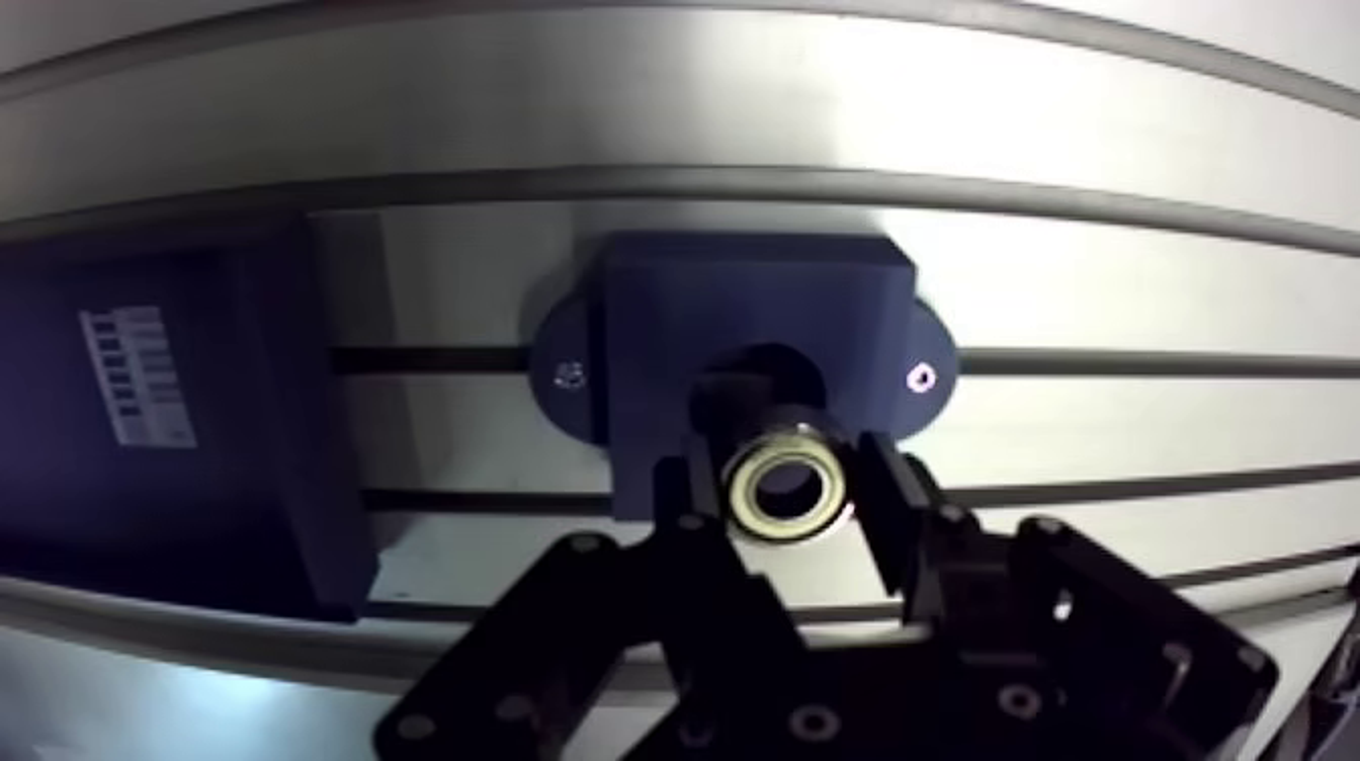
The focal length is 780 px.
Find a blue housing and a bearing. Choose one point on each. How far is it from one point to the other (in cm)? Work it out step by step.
Blue housing: at (668, 324), depth ~ 18.6 cm
Bearing: at (794, 486), depth ~ 18.3 cm
Difference across the image ~ 4.9 cm
Depth difference = 18.6 - 18.3 = 0.3 cm
Total distance = sqrt(difference across the image**2 + depth difference**2) = sqrt(4.9**2 + 0.3**2) = 4.9 cm
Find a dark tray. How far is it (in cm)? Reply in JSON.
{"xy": [140, 446], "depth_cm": 22.3}
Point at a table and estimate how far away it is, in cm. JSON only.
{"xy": [810, 104], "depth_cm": 18.3}
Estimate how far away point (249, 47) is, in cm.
17.4
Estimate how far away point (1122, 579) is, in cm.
11.1
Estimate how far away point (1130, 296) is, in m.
0.205
